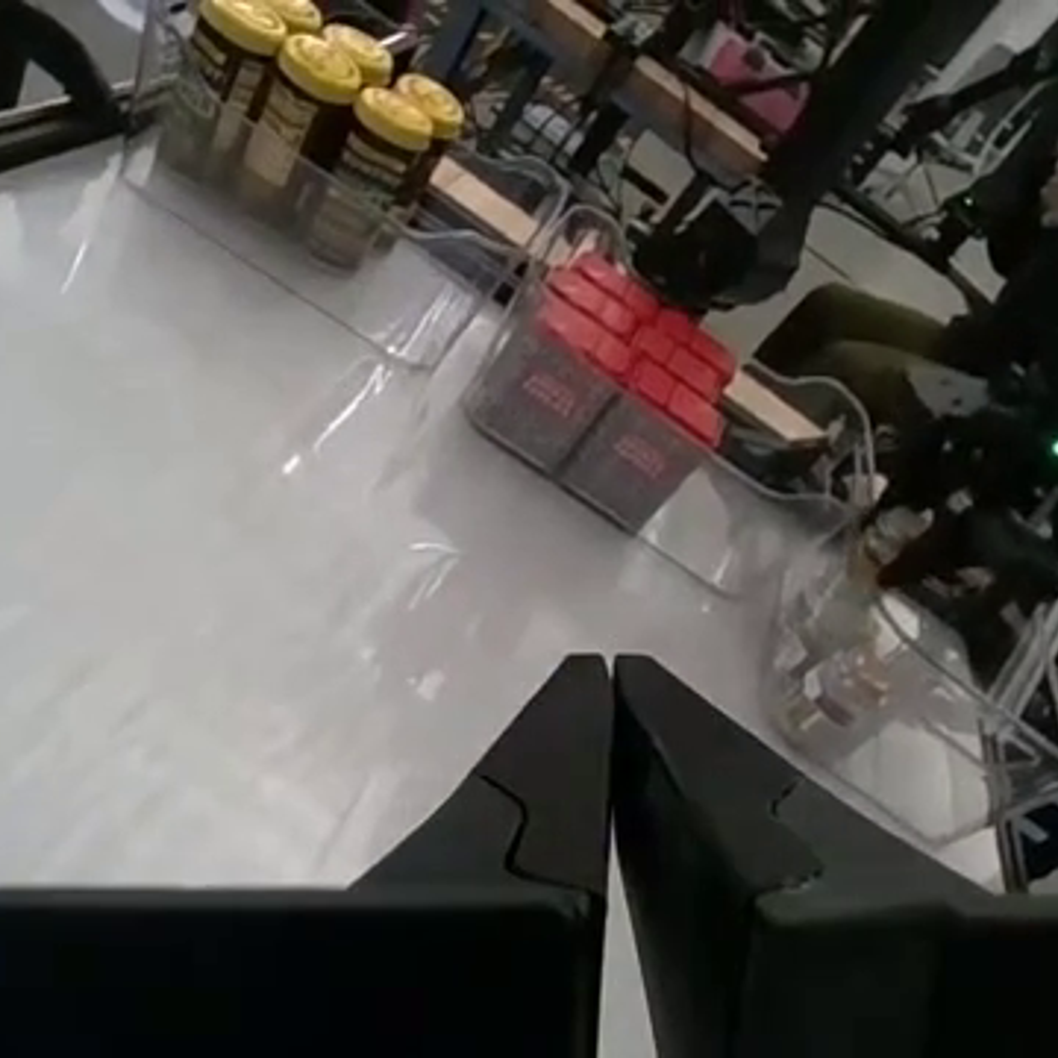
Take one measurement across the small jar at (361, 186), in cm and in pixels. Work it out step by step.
Physical size: about 11.2 cm
Edge pixels: (324, 260), (406, 97)
Size in pixels = sqrt((406 - 324)^2 + (260 - 97)^2) = 182 px
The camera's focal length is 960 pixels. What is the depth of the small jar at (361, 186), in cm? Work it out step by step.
Depth = focal length * physical size / size in pixels = 960 * 11.2 / 182 = 59.1 cm
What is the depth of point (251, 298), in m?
0.558
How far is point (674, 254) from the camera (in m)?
0.687
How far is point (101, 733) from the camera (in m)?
0.345
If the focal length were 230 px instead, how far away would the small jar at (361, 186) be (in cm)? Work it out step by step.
Depth = focal length * physical size / size in pixels = 230 * 11.2 / 182 = 14.2 cm
